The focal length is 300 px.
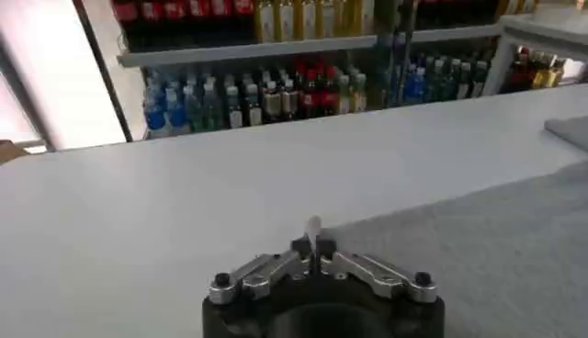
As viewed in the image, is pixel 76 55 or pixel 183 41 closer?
pixel 183 41

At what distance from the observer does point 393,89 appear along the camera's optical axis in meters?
1.16

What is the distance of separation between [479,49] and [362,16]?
561 millimetres

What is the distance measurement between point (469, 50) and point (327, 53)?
1.999 ft

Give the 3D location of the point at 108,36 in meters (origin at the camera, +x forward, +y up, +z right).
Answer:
(0.955, 0.434, -0.591)

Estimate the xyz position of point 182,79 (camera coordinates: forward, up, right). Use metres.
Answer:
(1.061, 0.328, -0.395)

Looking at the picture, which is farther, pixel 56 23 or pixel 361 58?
pixel 56 23

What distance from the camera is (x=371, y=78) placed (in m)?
1.22

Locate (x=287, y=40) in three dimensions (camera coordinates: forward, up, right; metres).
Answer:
(1.028, 0.449, -0.026)

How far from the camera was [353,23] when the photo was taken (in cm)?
106.9

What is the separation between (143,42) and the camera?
3.084 feet

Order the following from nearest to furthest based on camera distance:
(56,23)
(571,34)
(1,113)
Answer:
(571,34) < (56,23) < (1,113)

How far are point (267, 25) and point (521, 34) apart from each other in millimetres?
852

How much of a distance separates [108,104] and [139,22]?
0.88 metres

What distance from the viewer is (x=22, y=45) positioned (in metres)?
1.40

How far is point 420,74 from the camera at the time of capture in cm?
120.2

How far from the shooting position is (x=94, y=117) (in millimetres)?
1662

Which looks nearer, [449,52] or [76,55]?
[449,52]

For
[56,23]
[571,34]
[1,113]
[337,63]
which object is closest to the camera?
[571,34]

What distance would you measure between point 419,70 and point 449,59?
0.537ft

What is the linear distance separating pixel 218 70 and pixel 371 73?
595 millimetres

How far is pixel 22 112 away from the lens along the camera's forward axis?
1.57 meters

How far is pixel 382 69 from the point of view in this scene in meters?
1.14
